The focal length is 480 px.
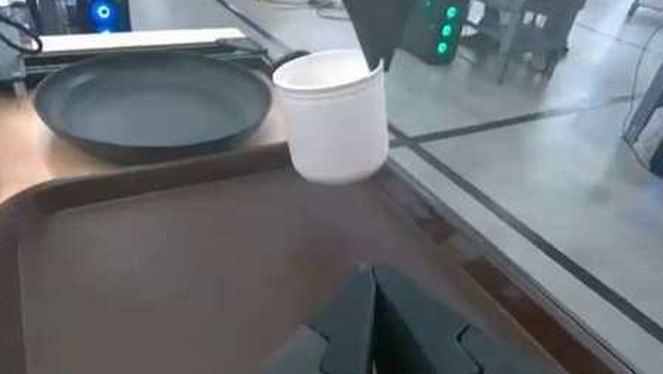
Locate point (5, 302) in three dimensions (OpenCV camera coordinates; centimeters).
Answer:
(-21.2, 7.5, 30.2)

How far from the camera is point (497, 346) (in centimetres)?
6.7

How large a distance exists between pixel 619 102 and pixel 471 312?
11.555 feet

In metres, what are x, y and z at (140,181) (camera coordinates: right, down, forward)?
(-0.173, -0.004, 0.429)

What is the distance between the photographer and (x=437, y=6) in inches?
134.82

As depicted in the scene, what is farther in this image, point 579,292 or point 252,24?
point 252,24

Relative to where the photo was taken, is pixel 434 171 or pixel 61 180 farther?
pixel 434 171

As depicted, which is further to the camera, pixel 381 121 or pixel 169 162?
pixel 169 162

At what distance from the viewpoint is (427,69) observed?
3376 mm

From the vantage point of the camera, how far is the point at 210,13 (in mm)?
3660

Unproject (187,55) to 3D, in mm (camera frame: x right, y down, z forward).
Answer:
(-190, -173, 632)

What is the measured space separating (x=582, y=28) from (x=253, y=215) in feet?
16.803

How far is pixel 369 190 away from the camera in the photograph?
48.0 centimetres

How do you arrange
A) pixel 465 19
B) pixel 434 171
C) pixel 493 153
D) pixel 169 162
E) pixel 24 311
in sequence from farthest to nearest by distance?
pixel 465 19 → pixel 493 153 → pixel 434 171 → pixel 169 162 → pixel 24 311

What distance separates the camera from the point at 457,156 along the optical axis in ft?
7.748

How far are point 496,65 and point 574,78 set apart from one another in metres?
0.577

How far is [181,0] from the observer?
386.0 cm

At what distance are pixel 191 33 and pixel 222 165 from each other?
402mm

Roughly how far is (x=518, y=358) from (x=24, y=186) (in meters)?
0.468

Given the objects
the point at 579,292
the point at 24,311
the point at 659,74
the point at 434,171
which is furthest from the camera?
the point at 659,74

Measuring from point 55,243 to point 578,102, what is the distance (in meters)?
3.442

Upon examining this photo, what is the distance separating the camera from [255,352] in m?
0.306

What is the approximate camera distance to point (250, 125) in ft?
1.644
